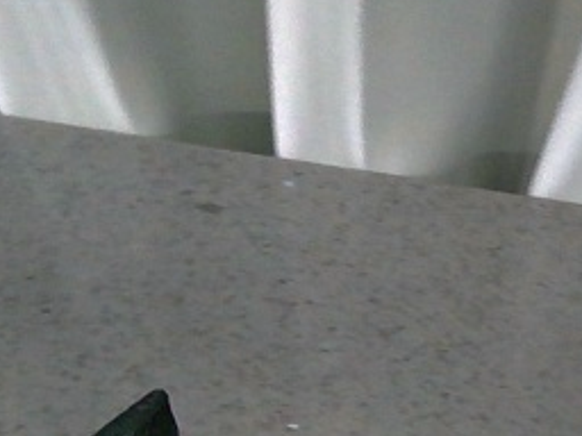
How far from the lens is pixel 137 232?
455mm

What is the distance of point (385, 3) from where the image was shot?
0.381 metres

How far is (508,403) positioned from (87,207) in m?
0.224

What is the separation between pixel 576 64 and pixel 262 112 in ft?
0.584

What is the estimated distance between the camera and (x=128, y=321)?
0.422 metres

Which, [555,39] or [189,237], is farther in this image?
[189,237]

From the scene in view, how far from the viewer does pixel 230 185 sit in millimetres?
473

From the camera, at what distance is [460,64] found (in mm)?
414

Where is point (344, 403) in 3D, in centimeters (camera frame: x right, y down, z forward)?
(2.3, 7.9, 38.8)

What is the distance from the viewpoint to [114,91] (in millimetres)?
471

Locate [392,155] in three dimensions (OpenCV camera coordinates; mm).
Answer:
(52, -32, 463)

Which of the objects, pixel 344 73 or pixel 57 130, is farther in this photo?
pixel 57 130

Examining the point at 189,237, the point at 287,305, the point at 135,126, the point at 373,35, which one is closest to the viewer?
the point at 373,35

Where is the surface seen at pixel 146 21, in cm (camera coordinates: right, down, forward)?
(-6.6, -9.3, 45.1)

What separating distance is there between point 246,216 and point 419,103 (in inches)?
4.01

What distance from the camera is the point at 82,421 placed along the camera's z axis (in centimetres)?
39.1

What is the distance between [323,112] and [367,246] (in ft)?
0.224

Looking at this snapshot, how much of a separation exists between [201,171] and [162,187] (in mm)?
21

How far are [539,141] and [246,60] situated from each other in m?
0.155

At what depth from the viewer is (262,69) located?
0.474 meters

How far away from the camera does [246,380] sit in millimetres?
398

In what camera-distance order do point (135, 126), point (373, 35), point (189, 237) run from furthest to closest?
point (135, 126)
point (189, 237)
point (373, 35)

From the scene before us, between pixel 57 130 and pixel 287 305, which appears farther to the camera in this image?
pixel 57 130
